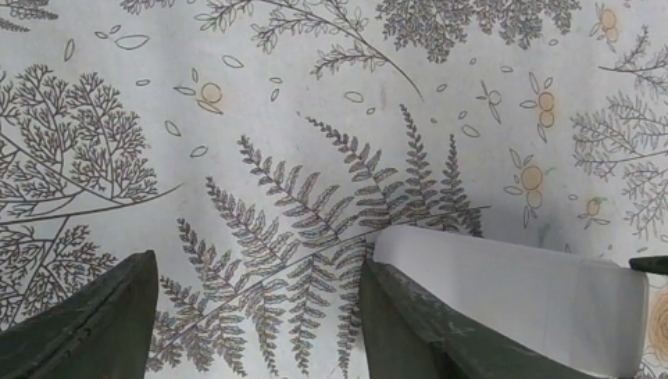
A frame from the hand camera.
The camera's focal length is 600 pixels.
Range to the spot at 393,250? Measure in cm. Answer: 24.2 cm or so.
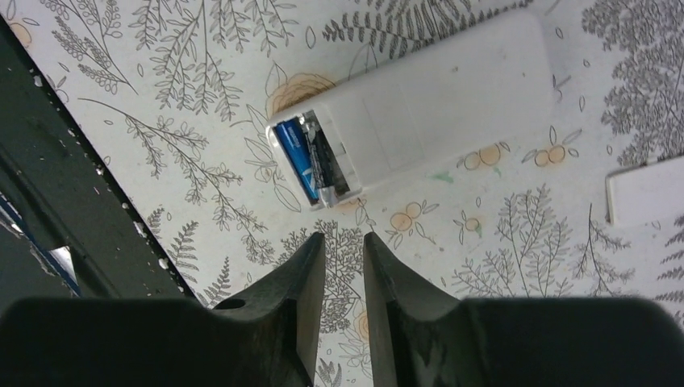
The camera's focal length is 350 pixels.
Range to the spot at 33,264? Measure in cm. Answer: 20.7 cm or so.
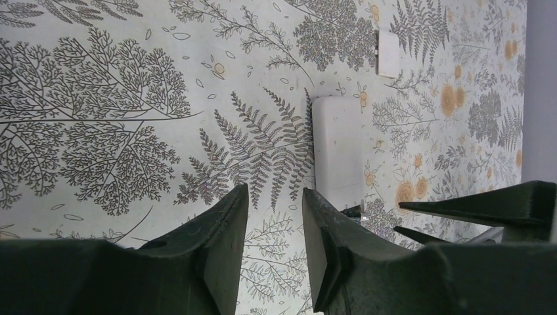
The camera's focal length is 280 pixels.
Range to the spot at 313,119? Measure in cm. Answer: 24.9 cm or so.
